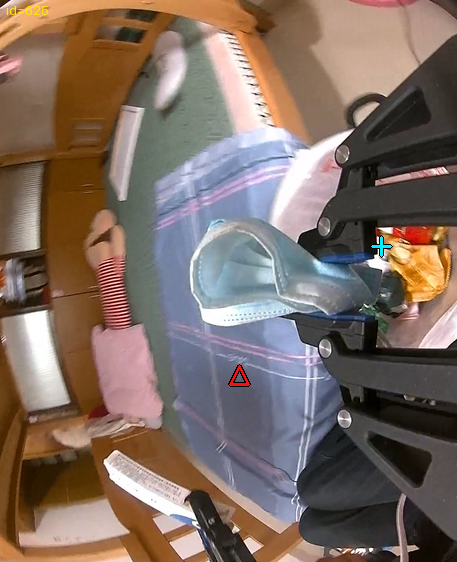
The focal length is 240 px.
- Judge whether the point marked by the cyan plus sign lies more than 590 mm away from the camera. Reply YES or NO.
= NO
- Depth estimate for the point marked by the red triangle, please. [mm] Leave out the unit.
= 525
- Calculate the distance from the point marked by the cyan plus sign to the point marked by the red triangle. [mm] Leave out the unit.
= 410
